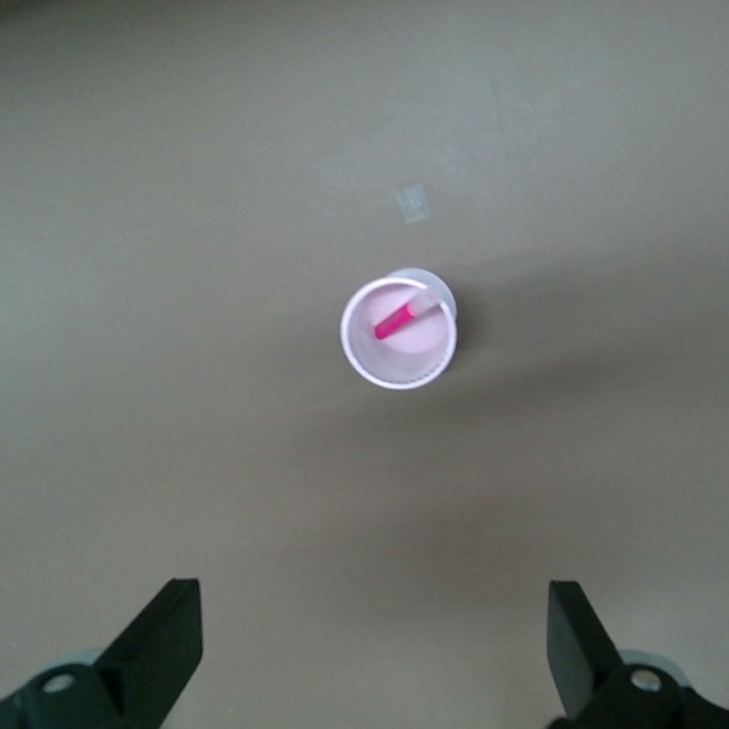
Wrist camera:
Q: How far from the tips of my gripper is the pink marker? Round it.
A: 30 cm
